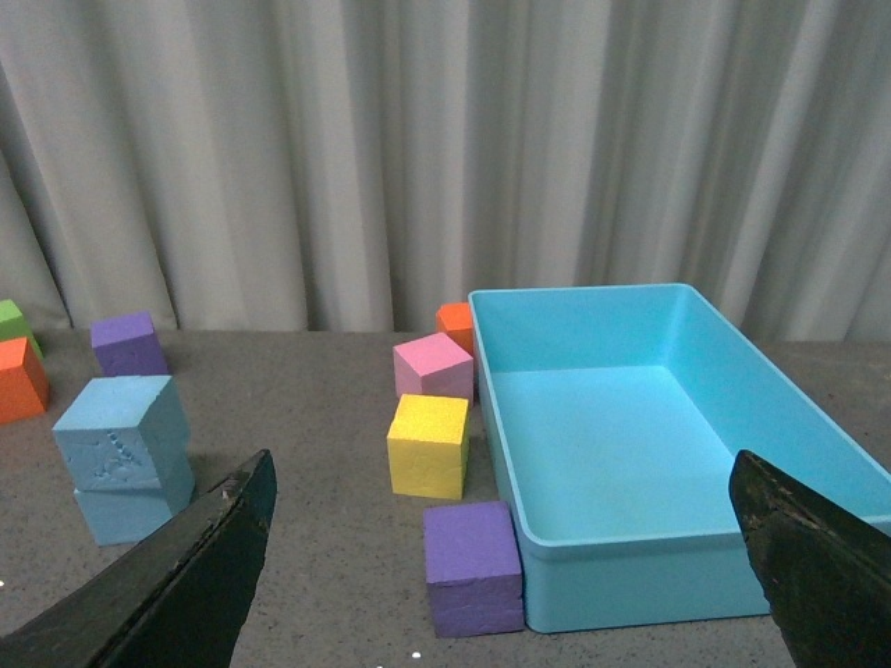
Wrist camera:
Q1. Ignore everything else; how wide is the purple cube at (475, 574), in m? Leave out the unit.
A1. 0.057

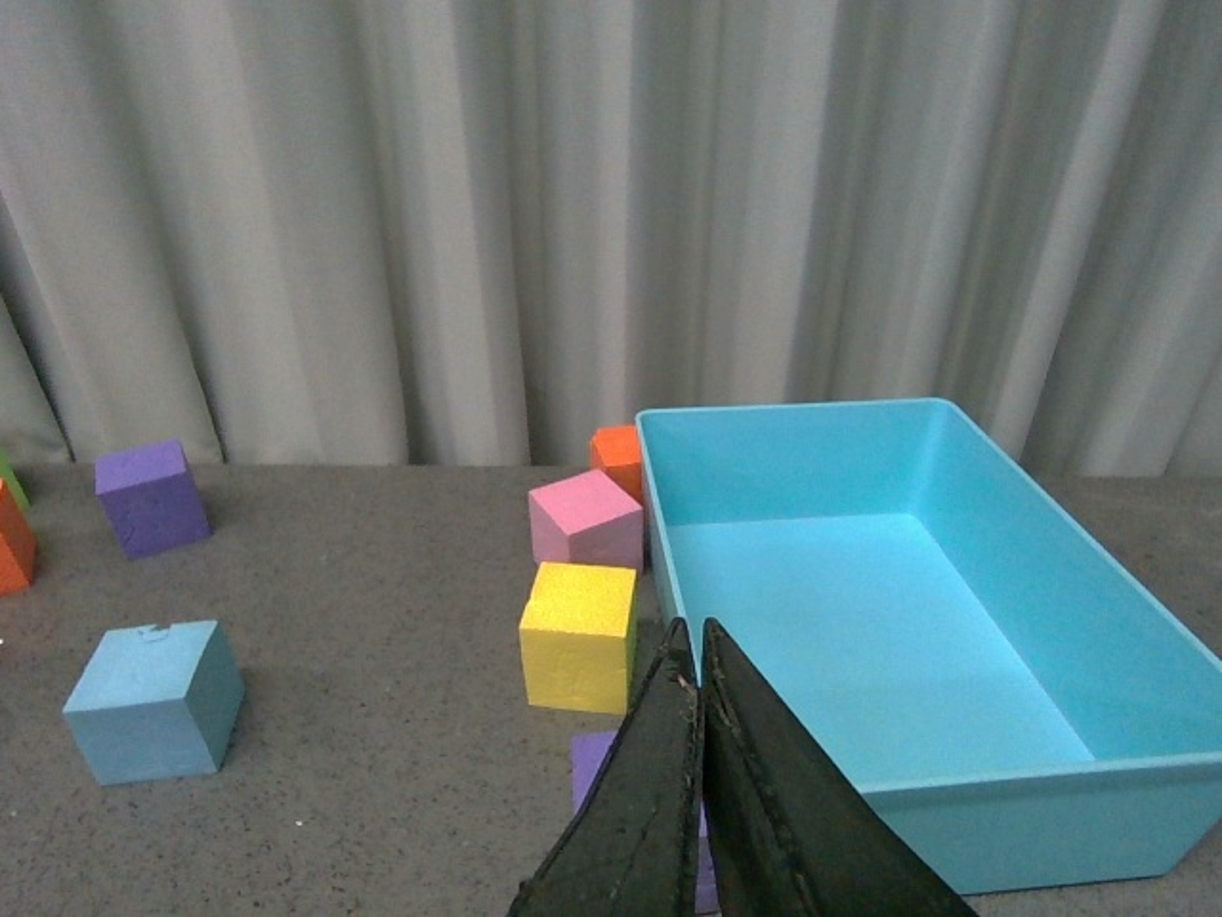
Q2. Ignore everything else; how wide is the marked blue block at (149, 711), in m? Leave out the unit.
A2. 0.091

